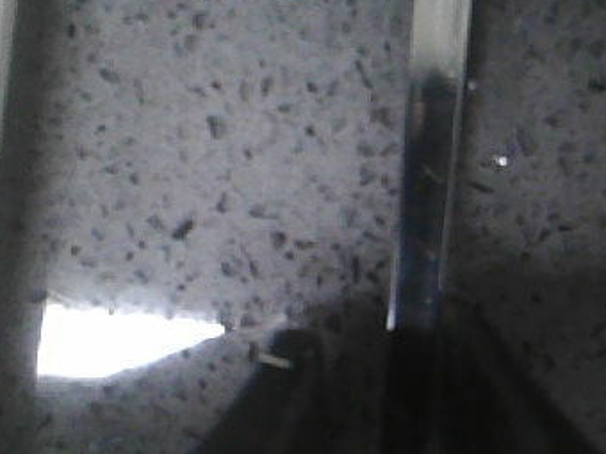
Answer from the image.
which farther the surface at (x=214, y=132) or the surface at (x=494, y=401):
the surface at (x=214, y=132)
the surface at (x=145, y=269) distance to camera:
131 mm
the surface at (x=204, y=421) depth:
132 mm
